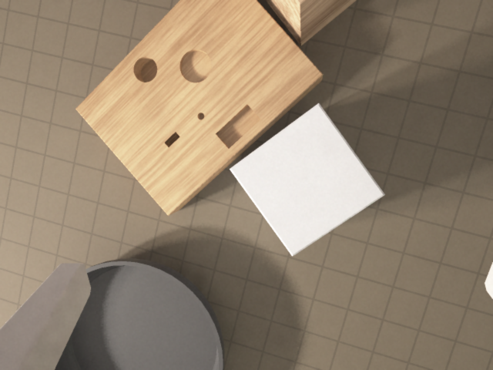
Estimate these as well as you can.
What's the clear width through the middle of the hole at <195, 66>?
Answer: 0.8 inches
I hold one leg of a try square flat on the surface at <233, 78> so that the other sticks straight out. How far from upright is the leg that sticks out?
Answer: 0 deg
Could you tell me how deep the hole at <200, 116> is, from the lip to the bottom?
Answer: 0.2 inches
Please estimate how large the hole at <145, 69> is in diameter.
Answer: 0.6 inches
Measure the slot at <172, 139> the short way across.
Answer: 0.2 inches
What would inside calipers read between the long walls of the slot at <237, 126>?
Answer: 0.5 inches
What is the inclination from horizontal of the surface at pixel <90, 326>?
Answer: 0 deg
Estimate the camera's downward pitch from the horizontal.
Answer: 80 deg
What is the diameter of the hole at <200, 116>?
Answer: 0.2 inches
